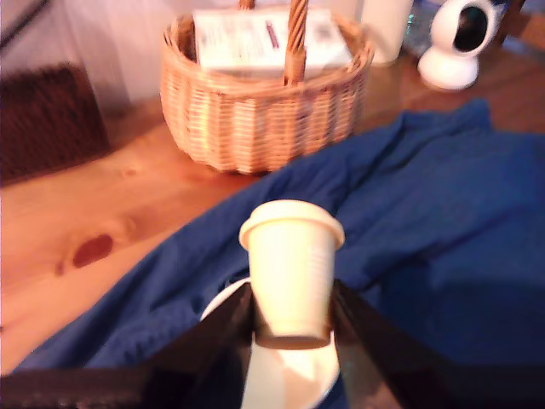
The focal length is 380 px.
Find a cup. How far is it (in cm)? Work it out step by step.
Position in the image: (290, 238)
Edges: (292, 200), (292, 348)
Size in the image = 348 - 200 = 148 px
Real size: about 4.4 cm
Depth = focal length * real size / size in the image = 380 * 4.4 / 148 = 11.3 cm
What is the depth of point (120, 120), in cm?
48.1
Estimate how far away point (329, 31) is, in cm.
39.3
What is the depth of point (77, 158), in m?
0.419
